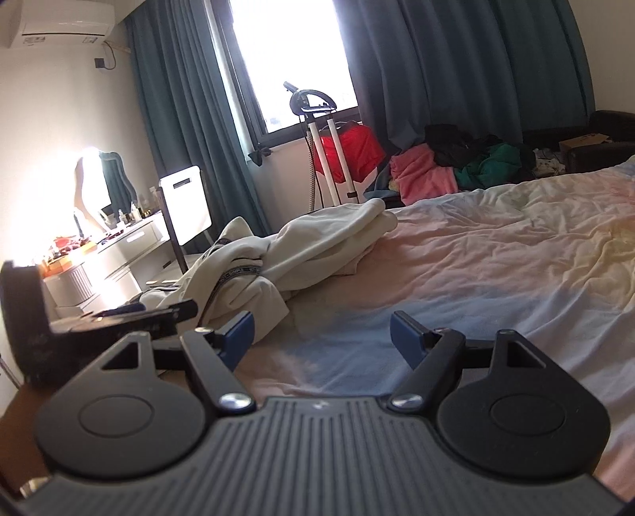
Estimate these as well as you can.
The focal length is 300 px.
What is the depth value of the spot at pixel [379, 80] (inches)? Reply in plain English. Relative to the camera, the spot at pixel [379, 80] sits at a depth of 55.9 in.
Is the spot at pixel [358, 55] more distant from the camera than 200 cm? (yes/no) no
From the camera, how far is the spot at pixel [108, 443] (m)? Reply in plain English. The range from the camera to the spot at pixel [108, 443] is 0.038 m.
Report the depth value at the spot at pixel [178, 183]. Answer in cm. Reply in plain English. From where the picture was taken, the spot at pixel [178, 183] is about 132.1 cm away.
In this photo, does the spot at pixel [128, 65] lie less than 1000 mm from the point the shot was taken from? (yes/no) no
